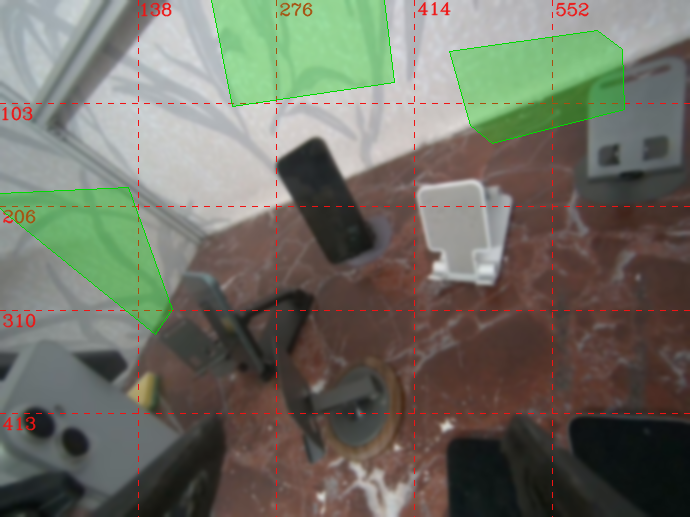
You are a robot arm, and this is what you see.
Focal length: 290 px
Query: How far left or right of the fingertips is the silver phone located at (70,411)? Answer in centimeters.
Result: left: 14.2
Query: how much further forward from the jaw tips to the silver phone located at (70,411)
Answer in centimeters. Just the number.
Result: 3.7
